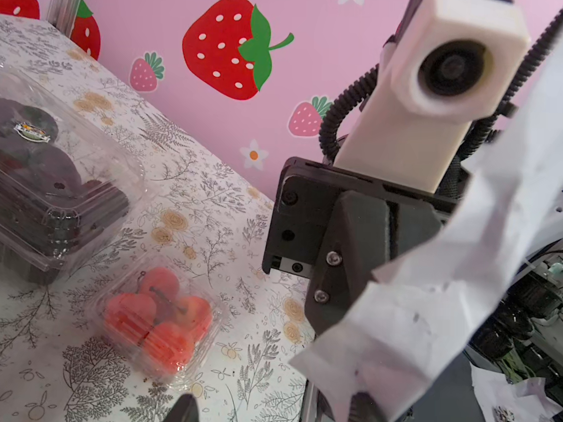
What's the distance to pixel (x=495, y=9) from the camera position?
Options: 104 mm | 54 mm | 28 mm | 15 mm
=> 104 mm
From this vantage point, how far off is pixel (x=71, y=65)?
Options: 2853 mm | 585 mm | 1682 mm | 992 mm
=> 585 mm
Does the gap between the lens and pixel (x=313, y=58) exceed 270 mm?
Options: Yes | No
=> Yes
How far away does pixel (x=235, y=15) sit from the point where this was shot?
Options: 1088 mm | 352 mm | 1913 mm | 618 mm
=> 618 mm
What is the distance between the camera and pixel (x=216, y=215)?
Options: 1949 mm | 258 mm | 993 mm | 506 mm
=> 506 mm
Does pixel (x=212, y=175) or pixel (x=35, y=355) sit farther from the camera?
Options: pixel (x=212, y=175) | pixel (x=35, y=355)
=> pixel (x=212, y=175)
